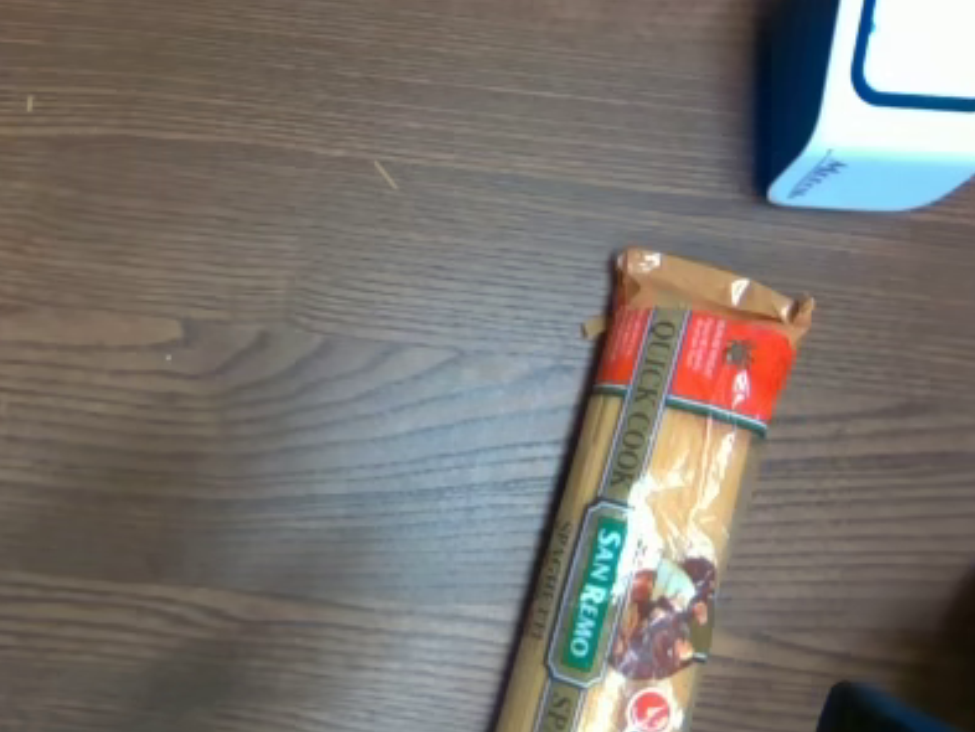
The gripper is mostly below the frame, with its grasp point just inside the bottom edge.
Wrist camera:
How far in front of the tool tip does the packet at (708, 328) sit along the tool axis, ignoring sideways offset (metres)? About 0.274 meters along the axis.
In this picture, how far from the camera is the white barcode scanner (metres)? Depth: 0.345 meters.
I'm aiming for the white barcode scanner: left or right from here? From what I can see, right.
wrist camera vertical offset from the gripper's centerline to the white barcode scanner
(Unit: metres) Go 0.067 meters up.
